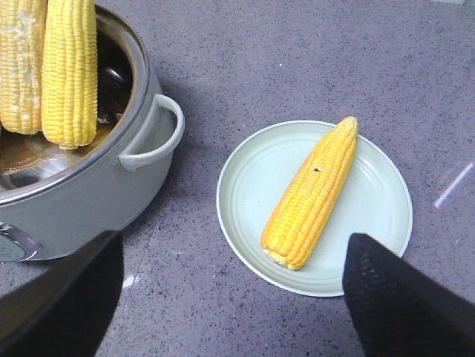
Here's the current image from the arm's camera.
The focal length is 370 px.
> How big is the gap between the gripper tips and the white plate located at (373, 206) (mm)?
roughly 305 mm
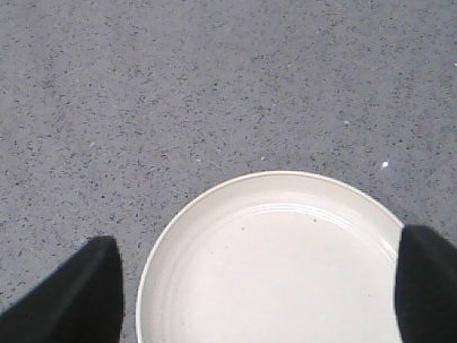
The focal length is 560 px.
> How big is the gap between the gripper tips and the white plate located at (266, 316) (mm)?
roughly 267 mm
